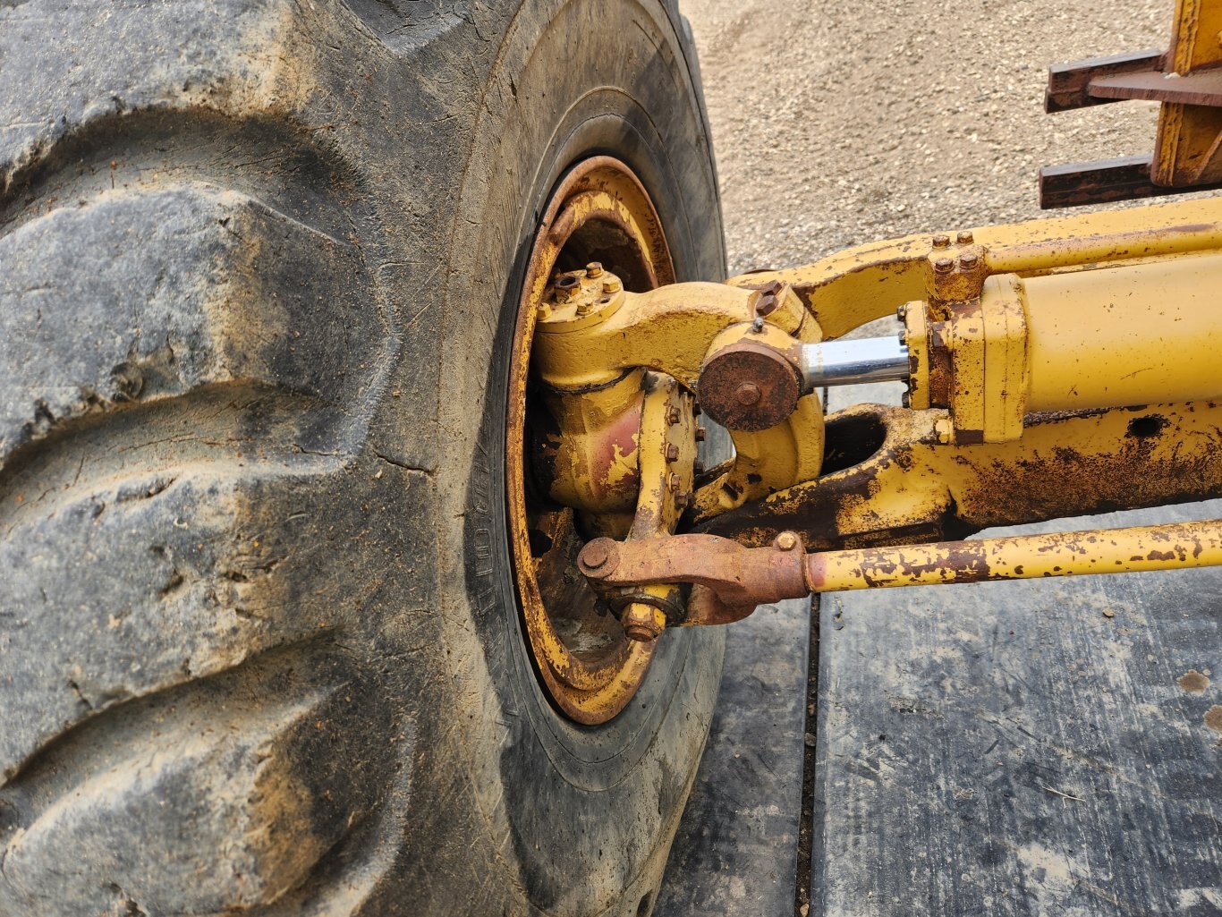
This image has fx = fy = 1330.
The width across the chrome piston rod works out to 0.05 m.
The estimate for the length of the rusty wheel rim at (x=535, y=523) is 0.71 m.
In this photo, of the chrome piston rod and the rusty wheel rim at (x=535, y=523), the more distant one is the rusty wheel rim.
